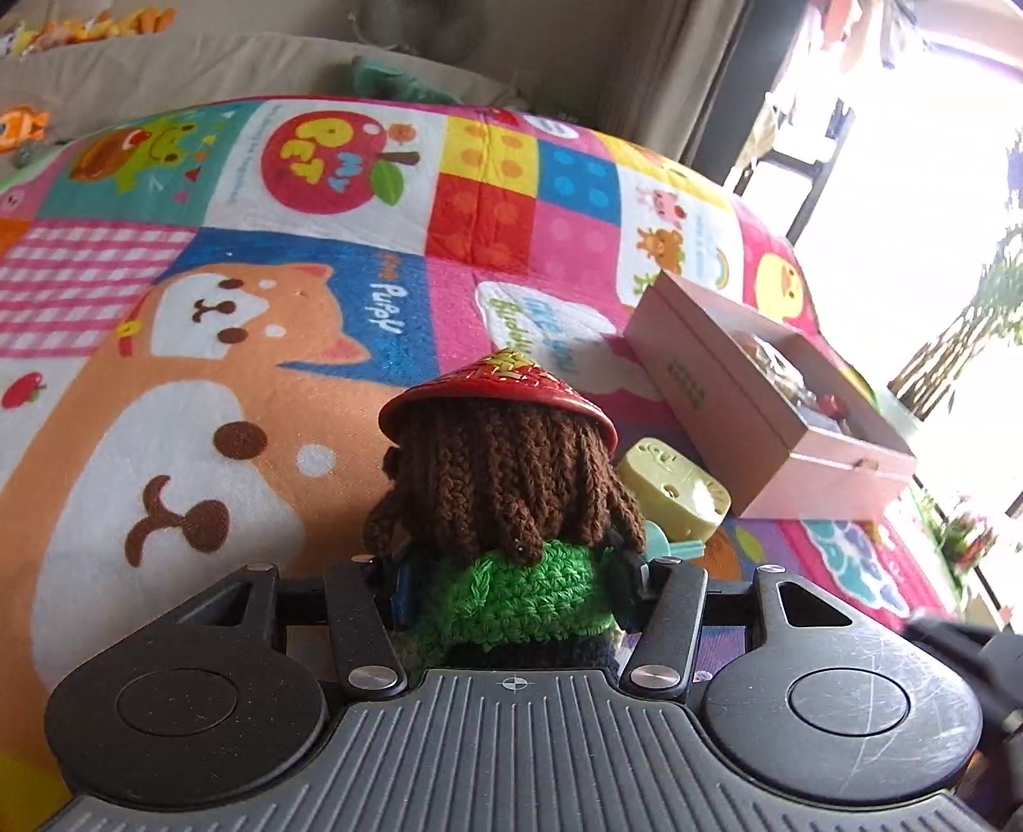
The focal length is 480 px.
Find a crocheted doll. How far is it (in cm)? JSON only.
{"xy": [506, 495], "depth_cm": 11.2}
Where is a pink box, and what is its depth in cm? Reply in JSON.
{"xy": [779, 466], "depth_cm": 22.7}
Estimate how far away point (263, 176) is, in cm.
33.7
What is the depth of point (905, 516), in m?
0.360
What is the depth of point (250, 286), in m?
0.262
